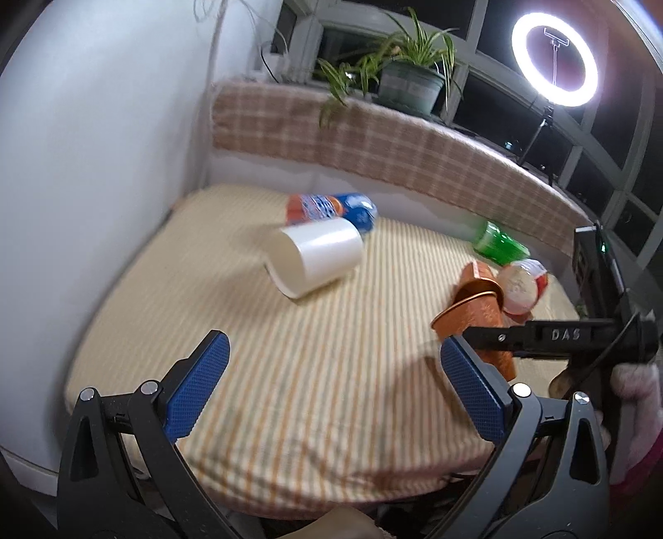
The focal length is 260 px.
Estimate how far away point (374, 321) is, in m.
0.280
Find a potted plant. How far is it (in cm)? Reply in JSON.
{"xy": [415, 68], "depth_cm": 38.5}
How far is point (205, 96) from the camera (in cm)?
36.4
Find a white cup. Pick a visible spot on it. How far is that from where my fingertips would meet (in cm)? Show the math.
Where the fingertips would meet: at (331, 328), depth ≈ 13.1 cm
White cup: at (307, 255), depth ≈ 24.3 cm
Ahead = object depth − fingertip depth = 24.3 − 13.1 = 11.2 cm
Right of the fingertips ≈ -2.4 cm
Down from the fingertips ≈ -4.1 cm
Straight-line distance = √(ahead² + right² + down²) = √(11.2² + (-2.4)² + (-4.1)²) = 12.2 cm
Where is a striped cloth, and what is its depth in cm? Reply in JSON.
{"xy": [272, 120], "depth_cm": 40.1}
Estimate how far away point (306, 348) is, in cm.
23.4
